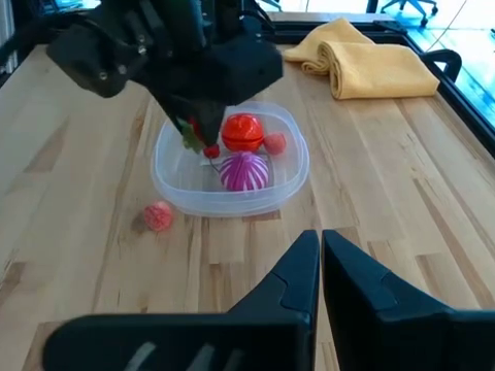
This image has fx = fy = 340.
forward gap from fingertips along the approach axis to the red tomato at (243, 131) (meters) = 0.312
